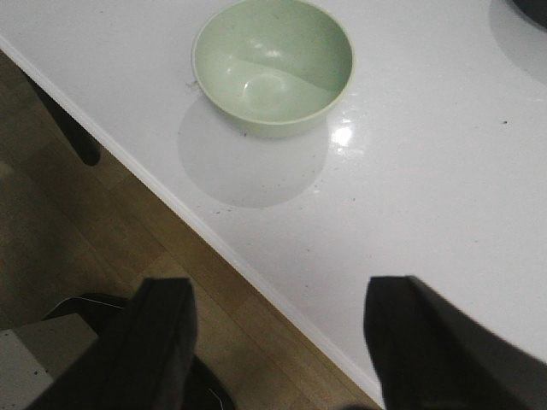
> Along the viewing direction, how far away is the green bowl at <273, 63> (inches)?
16.2 in
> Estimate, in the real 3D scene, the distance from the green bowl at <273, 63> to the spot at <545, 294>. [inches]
12.1 in
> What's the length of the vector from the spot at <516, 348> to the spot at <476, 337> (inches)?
0.3 in
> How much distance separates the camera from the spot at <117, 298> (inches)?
41.3 in
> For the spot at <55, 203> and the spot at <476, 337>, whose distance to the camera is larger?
The spot at <55, 203>
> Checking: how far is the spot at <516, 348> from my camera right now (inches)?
3.1 in
